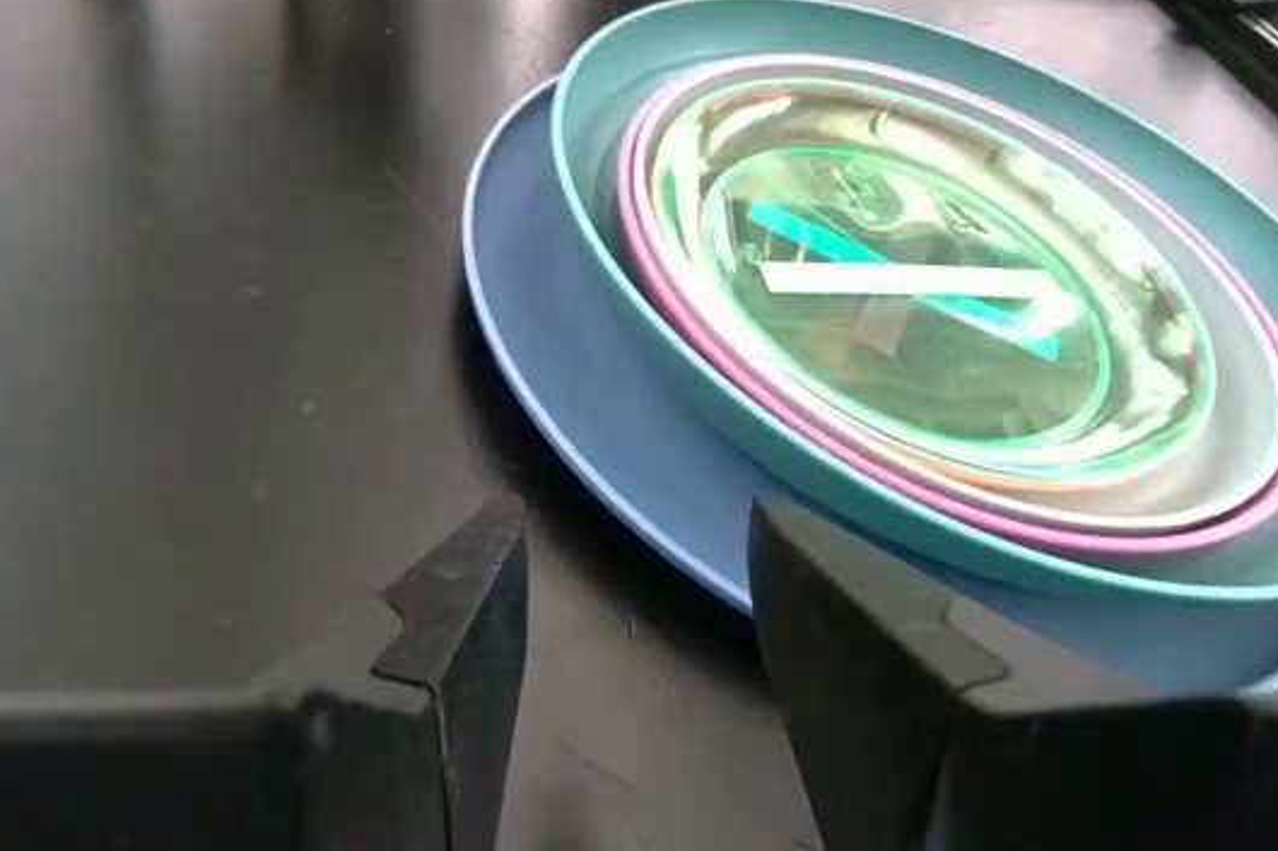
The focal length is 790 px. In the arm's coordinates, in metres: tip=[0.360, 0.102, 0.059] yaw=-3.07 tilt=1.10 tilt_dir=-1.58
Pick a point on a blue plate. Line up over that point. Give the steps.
Blue plate: pixel (587, 442)
Going straight down, the gripper lands at: (557, 731)
Error right in the image ≈ 0.005 m
Error up in the image ≈ 0.067 m
Image right, in the arm's axes = (cos(yaw), sin(yaw)) = (cos(-3.07), sin(-3.07)) = (-0.997, -0.072)
Image up, in the arm's axes = (-sin(yaw), cos(yaw)) = (0.072, -0.997)
Move = error right × image right + error up × image up = 0.005 × (-0.997, -0.072) + 0.067 × (0.072, -0.997) = (0.000, -0.067) m
Goal = tip + move = (0.360, 0.102) + (0.000, -0.067) = (0.360, 0.035) m
Distance to move = √(0.000² + (-0.067)²) = 0.067 m
Lined up to begin with (within 0.02 m)? 0.067 ≥ 0.02, so no
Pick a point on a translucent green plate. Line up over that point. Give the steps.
Translucent green plate: pixel (924, 288)
Going straight down, the gripper lands at: (557, 731)
Error right in the image ≈ 0.108 m
Error up in the image ≈ 0.130 m
Image right, in the arm's axes = (cos(yaw), sin(yaw)) = (cos(-3.07), sin(-3.07)) = (-0.997, -0.072)
Image up, in the arm's axes = (-sin(yaw), cos(yaw)) = (0.072, -0.997)
Move = error right × image right + error up × image up = 0.108 × (-0.997, -0.072) + 0.130 × (0.072, -0.997) = (-0.098, -0.137) m
Goal = tip + move = (0.360, 0.102) + (-0.098, -0.137) = (0.262, -0.035) m
Distance to move = √((-0.098)² + (-0.137)²) = 0.168 m
Lined up to begin with (within 0.02 m)? 0.168 ≥ 0.02, so no
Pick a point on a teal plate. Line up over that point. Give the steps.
Teal plate: pixel (620, 285)
Going straight down, the gripper lands at: (557, 731)
Error right in the image ≈ 0.009 m
Error up in the image ≈ 0.095 m
Image right, in the arm's axes = (cos(yaw), sin(yaw)) = (cos(-3.07), sin(-3.07)) = (-0.997, -0.072)
Image up, in the arm's axes = (-sin(yaw), cos(yaw)) = (0.072, -0.997)
Move = error right × image right + error up × image up = 0.009 × (-0.997, -0.072) + 0.095 × (0.072, -0.997) = (-0.002, -0.095) m
Goal = tip + move = (0.360, 0.102) + (-0.002, -0.095) = (0.358, 0.007) m
Distance to move = √((-0.002)² + (-0.095)²) = 0.095 m
Lined up to begin with (within 0.02 m)? 0.095 ≥ 0.02, so no
